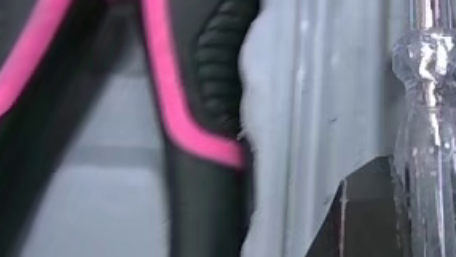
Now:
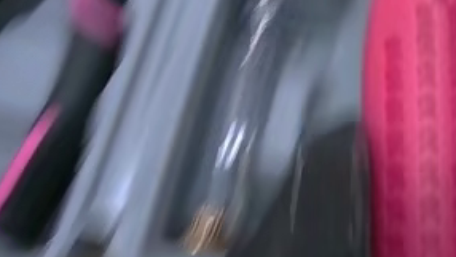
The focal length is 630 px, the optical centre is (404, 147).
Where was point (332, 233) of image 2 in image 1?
on the gripper
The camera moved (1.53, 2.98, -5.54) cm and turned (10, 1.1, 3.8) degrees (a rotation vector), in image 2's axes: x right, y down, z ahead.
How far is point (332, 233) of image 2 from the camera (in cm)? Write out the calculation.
In image 1: it moves with the camera, so can't triangulate
Depth ≈ 6.5 cm
